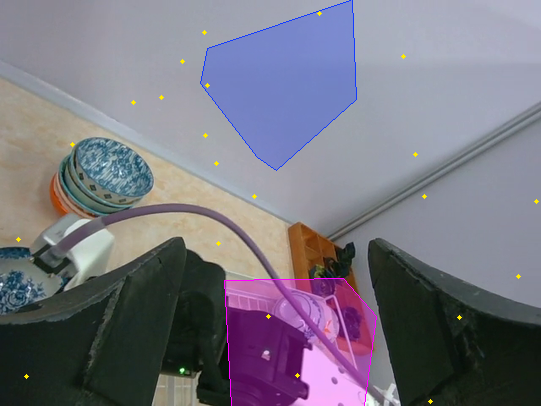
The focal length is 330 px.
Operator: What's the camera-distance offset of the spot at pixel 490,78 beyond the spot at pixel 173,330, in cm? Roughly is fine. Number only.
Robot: 53
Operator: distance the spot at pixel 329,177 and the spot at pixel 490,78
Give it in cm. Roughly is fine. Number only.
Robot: 47
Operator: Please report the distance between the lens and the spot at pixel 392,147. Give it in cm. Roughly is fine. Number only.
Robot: 93
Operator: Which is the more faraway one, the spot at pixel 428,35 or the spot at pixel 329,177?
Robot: spot at pixel 329,177
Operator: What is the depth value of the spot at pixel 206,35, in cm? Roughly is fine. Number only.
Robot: 62
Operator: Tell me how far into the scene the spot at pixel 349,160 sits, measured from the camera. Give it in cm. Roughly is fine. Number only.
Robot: 94
